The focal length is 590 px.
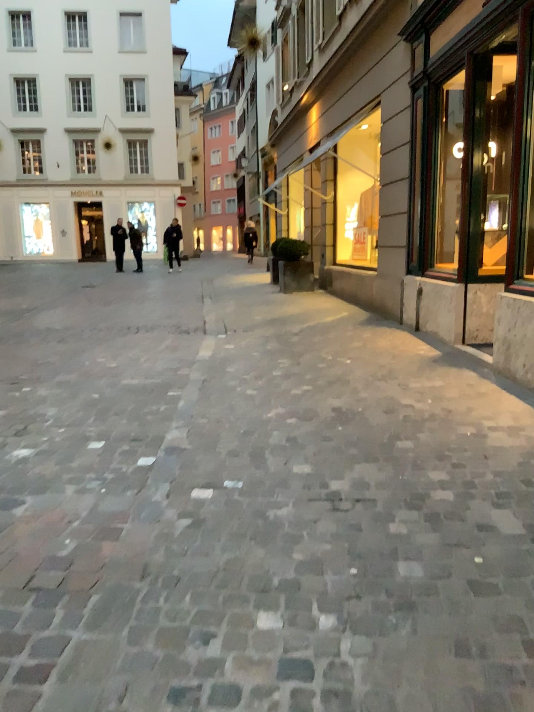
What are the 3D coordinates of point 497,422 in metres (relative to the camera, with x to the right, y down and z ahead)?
(1.42, 0.46, 3.63)

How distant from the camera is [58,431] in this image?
3.63 meters

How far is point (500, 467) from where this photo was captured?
2.97 m

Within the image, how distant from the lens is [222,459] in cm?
318

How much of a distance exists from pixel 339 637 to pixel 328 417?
2.10 metres

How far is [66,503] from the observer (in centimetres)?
268

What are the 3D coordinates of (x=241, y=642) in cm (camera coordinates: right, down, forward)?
(-7, 88, 177)

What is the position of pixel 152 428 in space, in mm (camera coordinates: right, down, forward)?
(-694, 493, 3643)

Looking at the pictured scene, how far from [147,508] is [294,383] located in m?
2.17

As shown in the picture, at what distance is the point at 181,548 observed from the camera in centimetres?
230

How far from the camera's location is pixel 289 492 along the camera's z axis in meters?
2.79

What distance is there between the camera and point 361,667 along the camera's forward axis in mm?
1675

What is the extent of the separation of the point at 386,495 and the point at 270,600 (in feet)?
3.10

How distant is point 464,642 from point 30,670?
4.14ft

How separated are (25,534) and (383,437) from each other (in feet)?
6.56

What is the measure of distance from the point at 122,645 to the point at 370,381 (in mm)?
3221

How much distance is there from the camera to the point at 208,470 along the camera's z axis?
9.95ft

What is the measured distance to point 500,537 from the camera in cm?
233
